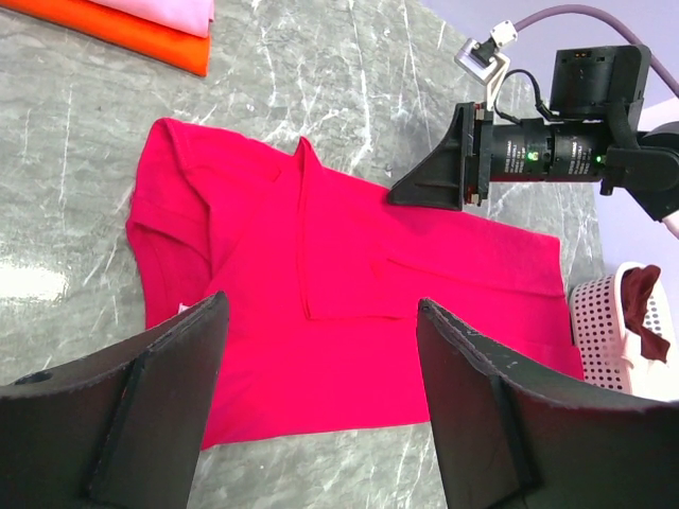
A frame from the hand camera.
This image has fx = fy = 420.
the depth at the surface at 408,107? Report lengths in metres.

It's roughly 0.531 m from the lens.

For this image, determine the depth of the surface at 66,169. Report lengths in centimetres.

I'd estimate 28.4 cm.

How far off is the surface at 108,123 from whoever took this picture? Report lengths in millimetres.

Roughly 307 mm.

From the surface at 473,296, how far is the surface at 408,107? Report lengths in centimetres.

About 25.6 cm apart.

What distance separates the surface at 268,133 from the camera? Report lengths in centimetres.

Depth: 39.3 cm.

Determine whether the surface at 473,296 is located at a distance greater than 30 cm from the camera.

yes

